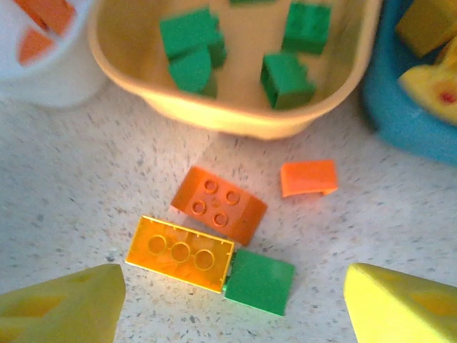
If the yellow brick at (x=180, y=254) were turned to face toward the green brick at (x=258, y=281), which way would it face in the image, right or left?
[a] left
[b] right
Answer: [b] right
If you extend the line from the green brick at (x=258, y=281) through the yellow brick at (x=180, y=254) beyond the yellow brick at (x=180, y=254), does it keep heading right or left horizontally?
[a] right
[b] left
Answer: [b] left
